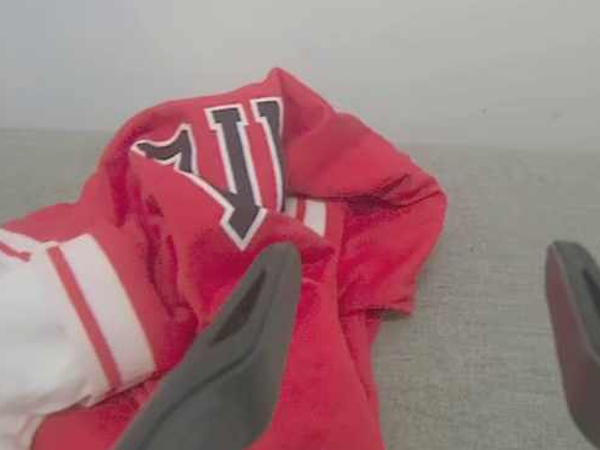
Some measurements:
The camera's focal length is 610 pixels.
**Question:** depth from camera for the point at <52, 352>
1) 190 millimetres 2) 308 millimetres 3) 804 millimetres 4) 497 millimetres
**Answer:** 1) 190 millimetres

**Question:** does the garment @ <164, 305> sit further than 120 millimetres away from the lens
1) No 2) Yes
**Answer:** 2) Yes

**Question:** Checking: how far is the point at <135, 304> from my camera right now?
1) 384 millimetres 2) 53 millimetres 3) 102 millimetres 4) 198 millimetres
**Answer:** 4) 198 millimetres

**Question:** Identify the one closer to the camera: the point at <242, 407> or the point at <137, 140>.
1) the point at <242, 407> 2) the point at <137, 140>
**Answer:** 1) the point at <242, 407>

